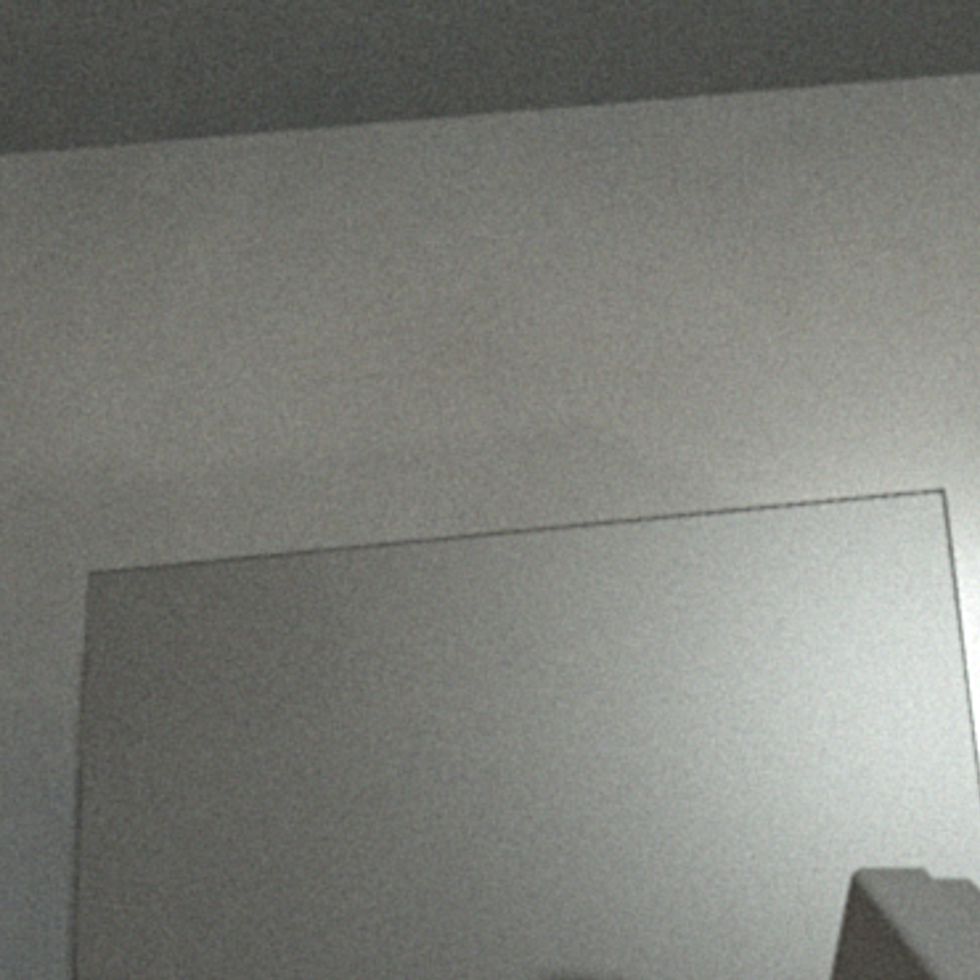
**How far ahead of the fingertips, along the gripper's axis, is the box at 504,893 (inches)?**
3.3 inches.

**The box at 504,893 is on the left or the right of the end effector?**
Pretty sure it's right.

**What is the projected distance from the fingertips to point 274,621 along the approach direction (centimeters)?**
Approx. 12.4 centimeters.

